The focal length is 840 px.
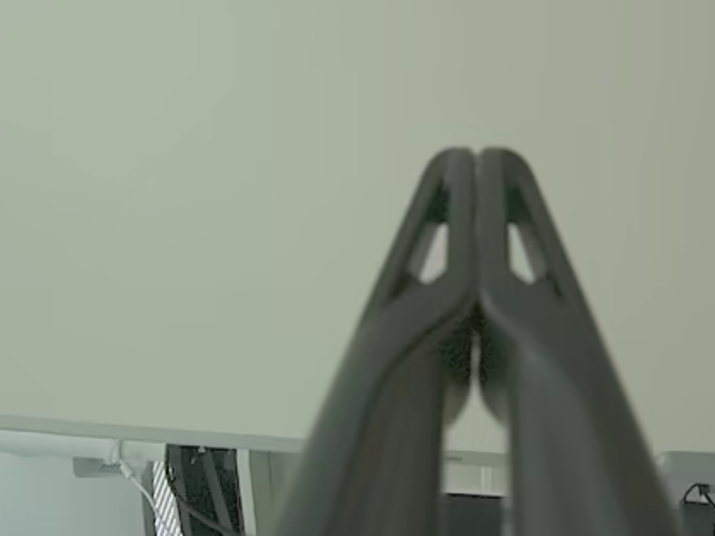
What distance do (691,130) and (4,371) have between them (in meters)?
0.807

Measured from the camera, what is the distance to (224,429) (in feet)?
3.492

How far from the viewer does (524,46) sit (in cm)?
72.0

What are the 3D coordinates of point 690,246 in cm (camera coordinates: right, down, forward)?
(34.1, -1.9, 83.0)

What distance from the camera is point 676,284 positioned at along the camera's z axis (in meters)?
0.862

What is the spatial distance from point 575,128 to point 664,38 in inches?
4.69

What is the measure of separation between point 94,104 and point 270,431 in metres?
0.449

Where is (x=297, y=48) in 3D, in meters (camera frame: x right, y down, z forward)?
(-0.055, -0.198, 0.750)

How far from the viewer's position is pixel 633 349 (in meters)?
0.922

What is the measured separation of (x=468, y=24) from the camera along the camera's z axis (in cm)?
71.4

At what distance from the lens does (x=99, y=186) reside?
87.0 centimetres

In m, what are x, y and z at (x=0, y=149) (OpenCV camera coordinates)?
(-0.342, -0.118, 0.855)

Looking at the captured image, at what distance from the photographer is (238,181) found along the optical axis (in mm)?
846

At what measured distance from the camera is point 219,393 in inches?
40.57

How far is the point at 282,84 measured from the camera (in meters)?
0.775

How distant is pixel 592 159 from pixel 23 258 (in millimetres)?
599
